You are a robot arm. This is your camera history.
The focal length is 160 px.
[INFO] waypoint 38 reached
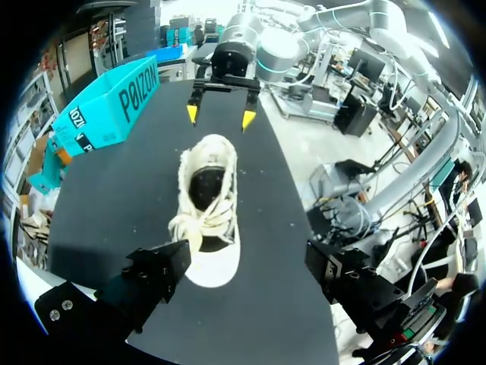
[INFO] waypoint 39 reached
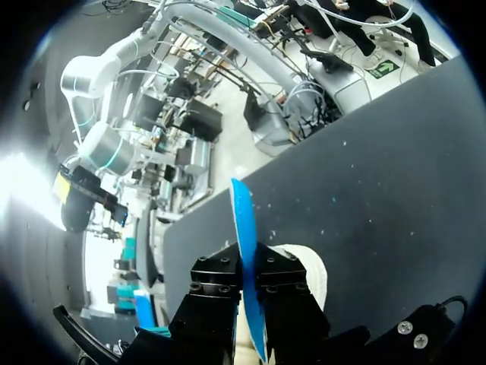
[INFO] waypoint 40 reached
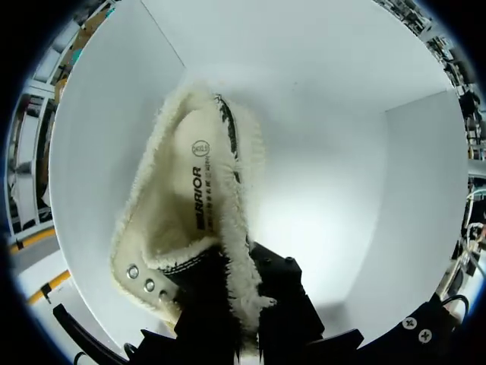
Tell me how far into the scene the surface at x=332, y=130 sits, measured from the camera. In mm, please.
162 millimetres
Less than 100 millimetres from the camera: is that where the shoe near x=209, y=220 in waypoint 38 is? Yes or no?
no
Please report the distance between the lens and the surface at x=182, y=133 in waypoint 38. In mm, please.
367 millimetres
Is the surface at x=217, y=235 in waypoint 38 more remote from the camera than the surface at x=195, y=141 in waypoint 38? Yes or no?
no
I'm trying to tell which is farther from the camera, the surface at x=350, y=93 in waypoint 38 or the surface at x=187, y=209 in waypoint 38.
the surface at x=350, y=93 in waypoint 38
